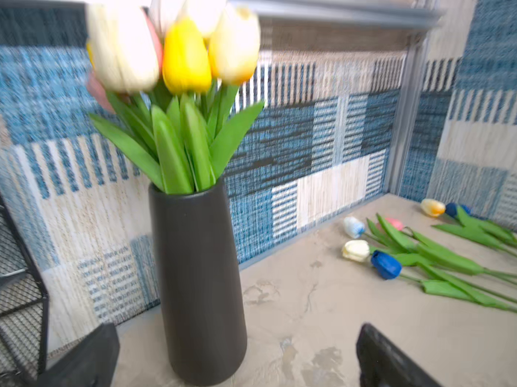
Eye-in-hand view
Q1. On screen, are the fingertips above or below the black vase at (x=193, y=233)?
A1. In the picture, the fingertips are below the black vase at (x=193, y=233).

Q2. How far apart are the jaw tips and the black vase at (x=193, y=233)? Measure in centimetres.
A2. I estimate 12.4 cm.

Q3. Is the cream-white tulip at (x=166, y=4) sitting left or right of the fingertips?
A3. Easy: left.

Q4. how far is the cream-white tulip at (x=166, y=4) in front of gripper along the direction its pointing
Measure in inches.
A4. Close to 6.3 in.

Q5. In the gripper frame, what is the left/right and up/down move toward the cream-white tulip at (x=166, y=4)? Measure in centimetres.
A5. Go 4.7 cm to the left and 12.5 cm up.

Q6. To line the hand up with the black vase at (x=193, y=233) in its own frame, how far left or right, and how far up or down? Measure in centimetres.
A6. In the gripper's frame, pointing the fingers straight at the black vase at (x=193, y=233) calls for a shift of 3.3 cm to the left and 3.2 cm down.

